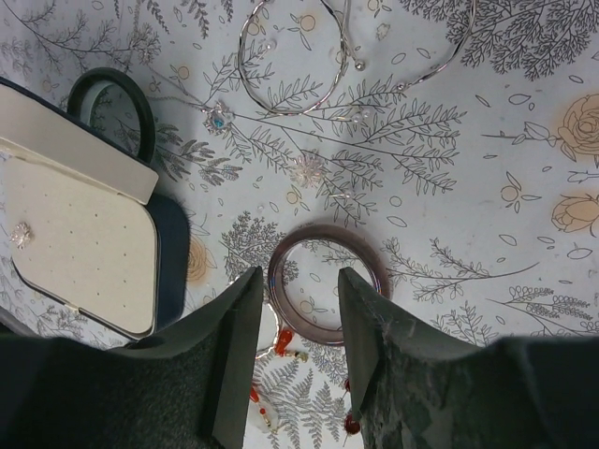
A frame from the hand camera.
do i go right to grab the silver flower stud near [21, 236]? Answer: No.
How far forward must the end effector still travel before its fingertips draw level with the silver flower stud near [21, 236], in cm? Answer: 9.3
